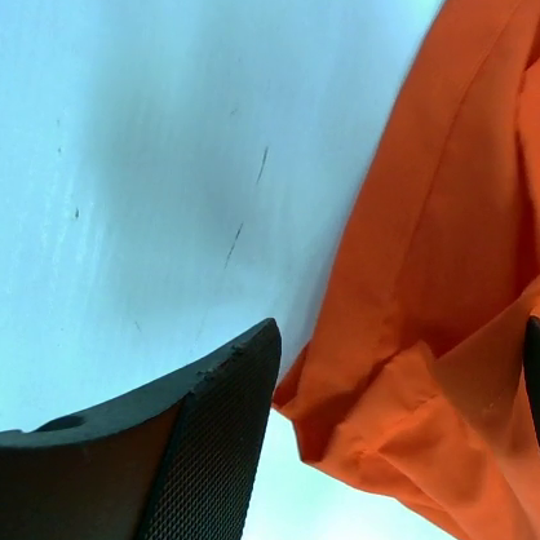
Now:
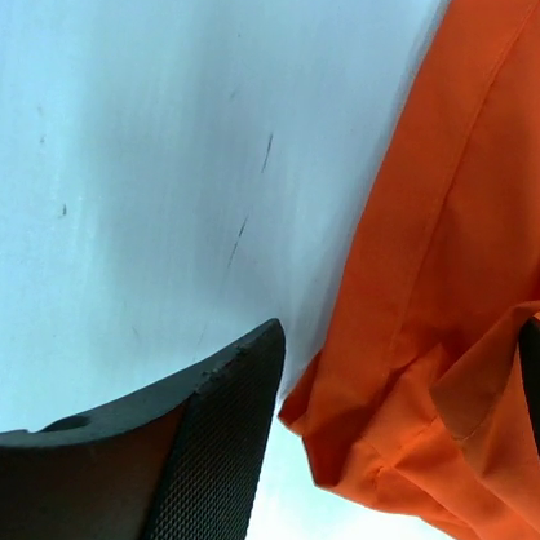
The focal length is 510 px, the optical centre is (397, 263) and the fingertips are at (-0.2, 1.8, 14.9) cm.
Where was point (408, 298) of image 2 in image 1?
[391, 294]
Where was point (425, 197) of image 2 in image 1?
[406, 202]
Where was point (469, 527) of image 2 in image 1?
[445, 511]
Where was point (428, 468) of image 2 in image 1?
[408, 453]
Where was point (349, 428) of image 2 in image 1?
[334, 411]
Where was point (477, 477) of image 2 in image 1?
[455, 464]
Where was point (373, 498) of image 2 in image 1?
[356, 477]
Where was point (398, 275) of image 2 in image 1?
[378, 275]
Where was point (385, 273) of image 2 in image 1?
[367, 273]
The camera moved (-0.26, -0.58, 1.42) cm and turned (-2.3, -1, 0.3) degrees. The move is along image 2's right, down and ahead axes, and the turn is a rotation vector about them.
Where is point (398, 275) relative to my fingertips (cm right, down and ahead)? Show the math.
Match in image 1: (378, 275)
Lens distortion: small
With the camera's turn undone = (378, 275) rotated by (2.3, 1, -0.3) degrees = (387, 255)
Parallax in y = 255 − 275 = -20 px
Pixels from centre = 255 − 263 = -8 px
Depth = (focal length × move down − pixels from centre × move ahead) / parallax = (510 × (-0.58) − (-8) × 1.42) / (-20) = (-295.8 − (-11.36)) / (-20) = -284.44 / (-20) = 14.2 cm
Right of the camera = (x − centre x) × depth / focal length = (398 − 397) × 14.2 / 510 = 0.0 cm
Down from the camera = (y − centre y) × depth / focal length = (275 − 263) × 14.2 / 510 = 0.3 cm
From the fingertips = (right, down, depth) − fingertips = (0.0, 0.3, 14.2) − (-0.2, 1.8, 14.9) = (0.2, -1.5, -0.7) cm
If I closed now, would that point be between the fingertips? maybe
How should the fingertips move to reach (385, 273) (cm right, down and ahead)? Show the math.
Match in image 1: (367, 273)
Lens distortion: small
With the camera's turn undone = (367, 273) rotated by (2.3, 1, -0.3) degrees = (376, 253)
Parallax in y = 253 − 273 = -20 px
Pixels from centre = 253 − 263 = -10 px
Depth = (focal length × move down − pixels from centre × move ahead) / parallax = (510 × (-0.58) − (-10) × 1.42) / (-20) = (-295.8 − (-14.2)) / (-20) = -281.6 / (-20) = 14.1 cm
Right of the camera = (x − centre x) × depth / focal length = (385 − 397) × 14.1 / 510 = -0.3 cm
Down from the camera = (y − centre y) × depth / focal length = (273 − 263) × 14.1 / 510 = 0.3 cm
From the fingertips = (right, down, depth) − fingertips = (-0.3, 0.3, 14.1) − (-0.2, 1.8, 14.9) = (-0.1, -1.5, -0.8) cm
If I closed now, would that point be between the fingertips? maybe
